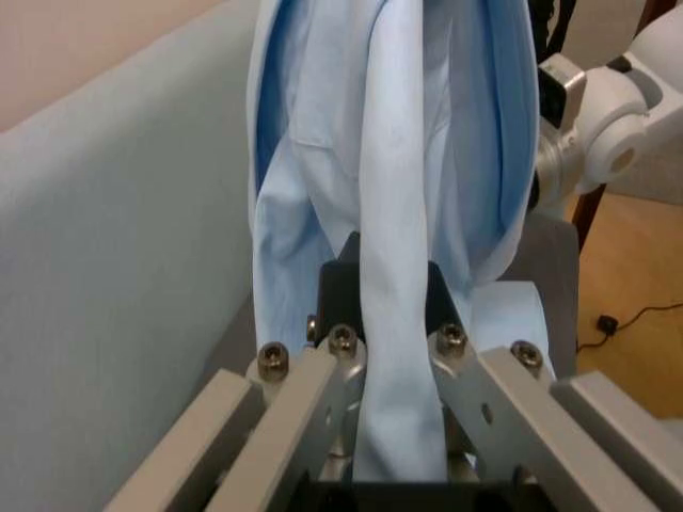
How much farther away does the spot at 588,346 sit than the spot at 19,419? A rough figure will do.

0.62 metres

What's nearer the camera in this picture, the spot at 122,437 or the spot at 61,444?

the spot at 61,444

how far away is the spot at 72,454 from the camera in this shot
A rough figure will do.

0.49 metres

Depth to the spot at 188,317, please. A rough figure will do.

0.64 metres

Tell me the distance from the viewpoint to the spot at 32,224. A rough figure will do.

0.42 metres

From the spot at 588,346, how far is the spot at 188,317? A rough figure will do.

1.12 metres

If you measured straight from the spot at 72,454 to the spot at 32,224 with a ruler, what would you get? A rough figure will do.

0.25 metres

